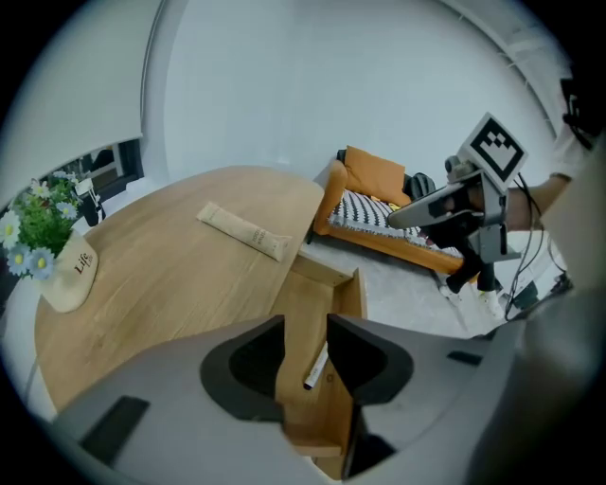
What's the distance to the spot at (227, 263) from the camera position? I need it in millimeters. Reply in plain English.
It's about 205 mm away.

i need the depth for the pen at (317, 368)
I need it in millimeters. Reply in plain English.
It's roughly 212 mm from the lens.

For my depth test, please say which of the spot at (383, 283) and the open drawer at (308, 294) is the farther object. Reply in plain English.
the spot at (383, 283)

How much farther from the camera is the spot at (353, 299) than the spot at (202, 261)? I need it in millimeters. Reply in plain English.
Looks like 98 mm.

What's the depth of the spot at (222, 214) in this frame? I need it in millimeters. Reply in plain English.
That's 258 mm.

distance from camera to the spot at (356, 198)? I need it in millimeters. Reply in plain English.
It's roughly 870 mm from the lens.

